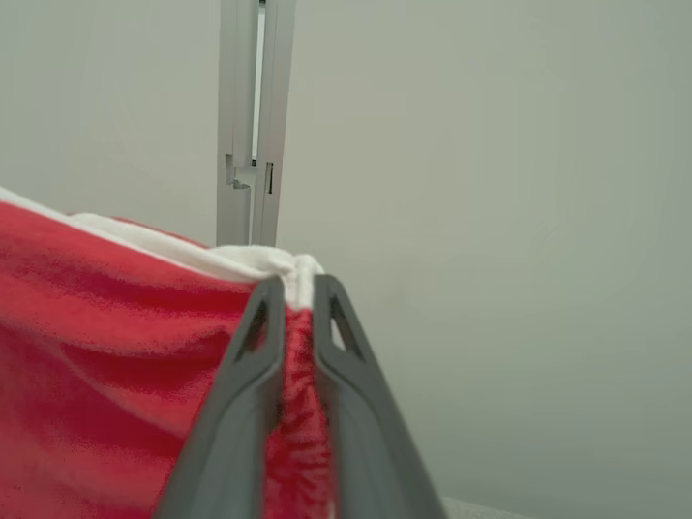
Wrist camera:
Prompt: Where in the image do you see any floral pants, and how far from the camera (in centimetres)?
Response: Not visible.

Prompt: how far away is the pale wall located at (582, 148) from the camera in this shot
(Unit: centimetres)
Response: 46.2cm.

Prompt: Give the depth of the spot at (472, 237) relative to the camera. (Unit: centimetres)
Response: 50.5cm.

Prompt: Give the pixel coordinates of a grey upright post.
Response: (250, 71)

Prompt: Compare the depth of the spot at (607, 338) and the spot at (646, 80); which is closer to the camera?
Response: The spot at (646, 80).

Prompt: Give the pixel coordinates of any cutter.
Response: Not in view.

